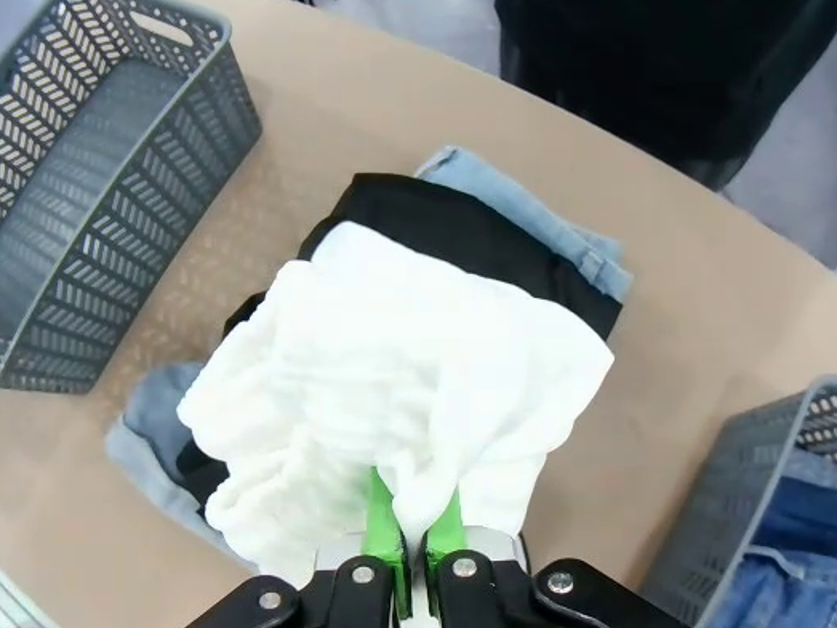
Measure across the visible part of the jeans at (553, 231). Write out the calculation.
Physical size ≈ 16.2 cm
Opposite edges: (434, 156), (631, 280)
Size in pixels = √((631 - 434)² + (280 - 156)²) = 233 px
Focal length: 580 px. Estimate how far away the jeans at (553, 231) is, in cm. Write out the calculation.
Distance from the camera = focal length × physical size / size in pixels = 580 × 16.2 / 233 = 40.3 cm
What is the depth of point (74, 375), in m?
0.383
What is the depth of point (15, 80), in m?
0.366
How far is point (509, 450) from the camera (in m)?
0.139
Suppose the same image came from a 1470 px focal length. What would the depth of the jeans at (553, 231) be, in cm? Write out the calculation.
Distance from the camera = focal length × physical size / size in pixels = 1470 × 16.2 / 233 = 102.2 cm
